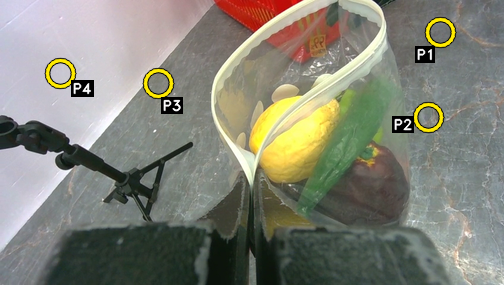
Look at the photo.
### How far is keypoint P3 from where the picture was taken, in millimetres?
610 millimetres.

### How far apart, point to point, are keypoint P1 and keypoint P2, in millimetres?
168 millimetres.

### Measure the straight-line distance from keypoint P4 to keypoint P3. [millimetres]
188 millimetres.

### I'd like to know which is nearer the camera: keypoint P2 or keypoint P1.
Keypoint P2.

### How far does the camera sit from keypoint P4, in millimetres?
516 millimetres.

